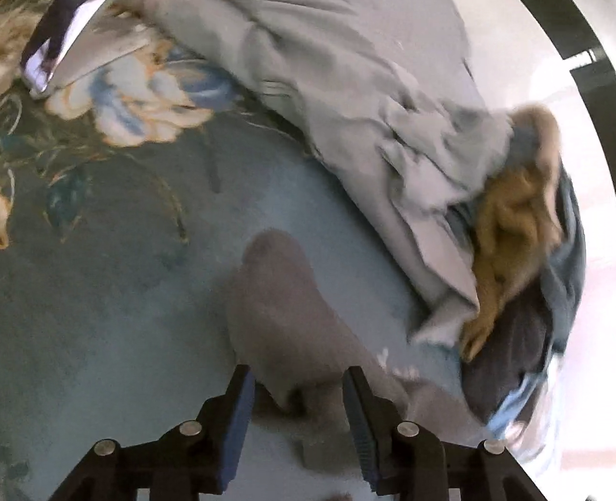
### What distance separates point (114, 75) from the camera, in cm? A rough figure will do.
Estimated at 20 cm.

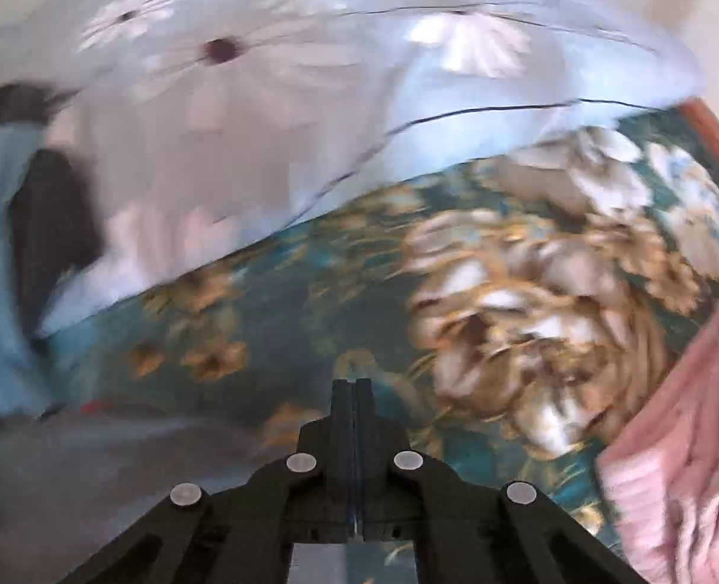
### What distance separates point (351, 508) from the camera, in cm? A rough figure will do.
Estimated at 7 cm.

